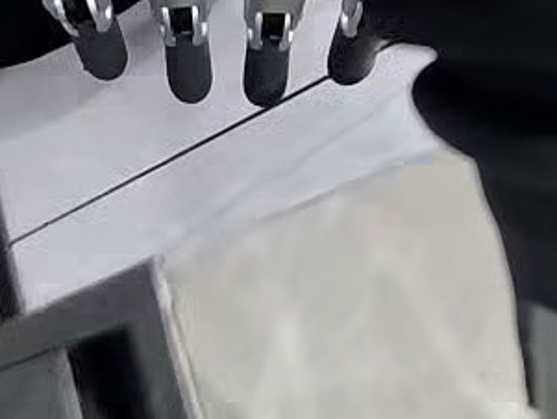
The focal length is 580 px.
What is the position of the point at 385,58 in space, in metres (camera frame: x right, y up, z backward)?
(0.112, 0.158, -0.600)

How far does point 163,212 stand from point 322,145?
0.208 m

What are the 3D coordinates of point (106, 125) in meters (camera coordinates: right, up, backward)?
(-0.220, 0.106, -0.710)

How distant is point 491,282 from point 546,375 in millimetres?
123

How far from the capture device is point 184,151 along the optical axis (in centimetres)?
67.4

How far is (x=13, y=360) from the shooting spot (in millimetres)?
219

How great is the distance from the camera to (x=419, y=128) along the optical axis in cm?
58.9

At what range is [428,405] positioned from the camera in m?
0.156

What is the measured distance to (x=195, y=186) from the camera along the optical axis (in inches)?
26.31

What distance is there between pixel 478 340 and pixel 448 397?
0.055ft

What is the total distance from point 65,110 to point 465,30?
746 mm

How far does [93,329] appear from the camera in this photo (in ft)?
0.681

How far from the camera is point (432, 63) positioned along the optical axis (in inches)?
2.75

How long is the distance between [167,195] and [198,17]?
1.808 ft

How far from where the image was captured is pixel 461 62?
0.202 ft

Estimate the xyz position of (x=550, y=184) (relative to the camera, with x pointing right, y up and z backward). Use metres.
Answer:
(0.028, 0.003, -0.061)

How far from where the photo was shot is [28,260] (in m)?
0.739
